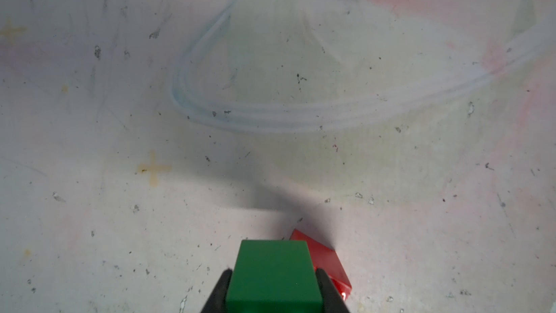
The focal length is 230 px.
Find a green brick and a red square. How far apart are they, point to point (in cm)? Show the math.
Green brick: pixel (275, 301), depth ≈ 6.7 cm
Red square: pixel (324, 257), depth ≈ 14.1 cm
Gap in the image plane ≈ 3.9 cm
Depth gap = 14.1 - 6.7 = 7.4 cm
Total distance = √(gap in the image plane² + depth gap²) = √(3.9² + 7.4²) = 8.4 cm
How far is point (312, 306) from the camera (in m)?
0.07
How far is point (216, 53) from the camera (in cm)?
15.6
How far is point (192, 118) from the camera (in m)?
0.16
